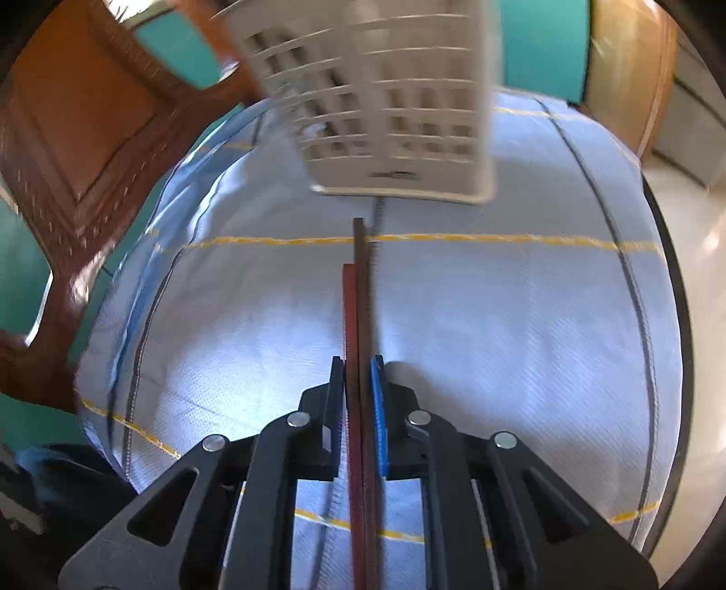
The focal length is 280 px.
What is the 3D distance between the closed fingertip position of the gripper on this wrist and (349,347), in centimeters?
1.3

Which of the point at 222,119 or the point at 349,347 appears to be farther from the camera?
the point at 222,119

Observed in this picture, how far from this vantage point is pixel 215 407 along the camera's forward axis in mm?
138

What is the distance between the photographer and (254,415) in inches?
5.18

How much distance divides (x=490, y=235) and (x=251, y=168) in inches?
8.54

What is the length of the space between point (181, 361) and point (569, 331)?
23.1cm

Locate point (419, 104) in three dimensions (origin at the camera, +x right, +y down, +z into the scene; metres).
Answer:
(0.031, -0.097, 0.116)

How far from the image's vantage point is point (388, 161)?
15.9 centimetres

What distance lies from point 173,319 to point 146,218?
4.58 inches

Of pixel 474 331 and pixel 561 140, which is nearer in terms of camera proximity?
pixel 474 331

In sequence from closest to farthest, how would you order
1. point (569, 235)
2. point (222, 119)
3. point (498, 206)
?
point (569, 235) → point (498, 206) → point (222, 119)

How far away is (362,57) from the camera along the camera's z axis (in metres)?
0.098

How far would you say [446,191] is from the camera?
0.542 ft

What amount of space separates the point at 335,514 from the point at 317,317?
0.104 m

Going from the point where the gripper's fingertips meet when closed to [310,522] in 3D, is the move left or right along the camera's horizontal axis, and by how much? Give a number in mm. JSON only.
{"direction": "left", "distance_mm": 24}

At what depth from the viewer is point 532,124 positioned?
18.2 cm

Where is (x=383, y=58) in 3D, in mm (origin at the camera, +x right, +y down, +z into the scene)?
(11, -111, 96)

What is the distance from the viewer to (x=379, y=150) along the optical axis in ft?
0.504

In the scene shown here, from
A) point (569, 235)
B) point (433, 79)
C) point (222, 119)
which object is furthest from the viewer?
point (222, 119)

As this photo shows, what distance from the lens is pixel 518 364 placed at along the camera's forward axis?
11.2 centimetres

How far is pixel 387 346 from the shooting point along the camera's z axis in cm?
13.4

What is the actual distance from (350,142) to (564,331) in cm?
16.1

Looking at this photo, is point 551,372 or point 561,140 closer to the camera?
point 551,372

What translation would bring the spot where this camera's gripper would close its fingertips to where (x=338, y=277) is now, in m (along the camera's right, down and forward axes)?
(-0.013, -0.047, 0.031)

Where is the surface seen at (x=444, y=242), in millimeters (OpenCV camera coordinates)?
(50, -30, 155)

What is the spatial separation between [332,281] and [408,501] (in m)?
0.122

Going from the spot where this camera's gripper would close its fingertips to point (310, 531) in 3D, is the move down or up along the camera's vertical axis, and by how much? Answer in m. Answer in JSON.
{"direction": "down", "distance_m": 0.076}
